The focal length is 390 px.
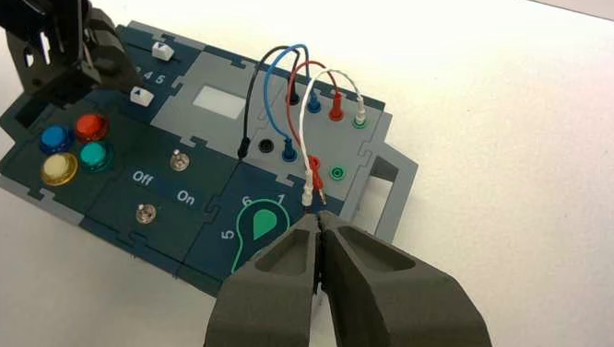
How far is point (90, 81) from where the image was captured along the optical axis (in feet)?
0.86

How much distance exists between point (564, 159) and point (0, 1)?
1.752ft

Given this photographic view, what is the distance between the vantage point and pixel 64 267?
1.317 feet

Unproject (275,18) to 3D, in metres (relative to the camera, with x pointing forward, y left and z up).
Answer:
(0.539, 0.045, 0.218)

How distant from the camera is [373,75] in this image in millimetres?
494

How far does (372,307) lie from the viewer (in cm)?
7.9

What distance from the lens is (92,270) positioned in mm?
400

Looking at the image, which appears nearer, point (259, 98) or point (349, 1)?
point (259, 98)

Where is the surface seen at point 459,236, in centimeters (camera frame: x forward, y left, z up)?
(40.7, -15.5, -6.4)

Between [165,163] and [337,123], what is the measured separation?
0.16 meters

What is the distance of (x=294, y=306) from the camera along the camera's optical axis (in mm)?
74

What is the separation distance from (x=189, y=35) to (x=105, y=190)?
27.9cm

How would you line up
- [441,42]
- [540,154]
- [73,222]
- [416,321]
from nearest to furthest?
[416,321], [73,222], [540,154], [441,42]

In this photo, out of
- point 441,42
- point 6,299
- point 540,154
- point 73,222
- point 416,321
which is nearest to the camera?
point 416,321

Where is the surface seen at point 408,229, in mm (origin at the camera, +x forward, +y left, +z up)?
(411, -105, -58)

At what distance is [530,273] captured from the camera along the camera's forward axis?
1.281ft

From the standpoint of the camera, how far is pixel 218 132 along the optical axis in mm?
362

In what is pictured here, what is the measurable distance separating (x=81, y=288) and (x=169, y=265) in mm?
148

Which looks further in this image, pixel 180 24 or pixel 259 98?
pixel 180 24

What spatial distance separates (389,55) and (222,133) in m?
0.26

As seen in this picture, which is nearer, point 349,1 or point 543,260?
point 543,260

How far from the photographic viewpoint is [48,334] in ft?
1.23

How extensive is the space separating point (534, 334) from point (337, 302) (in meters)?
0.34
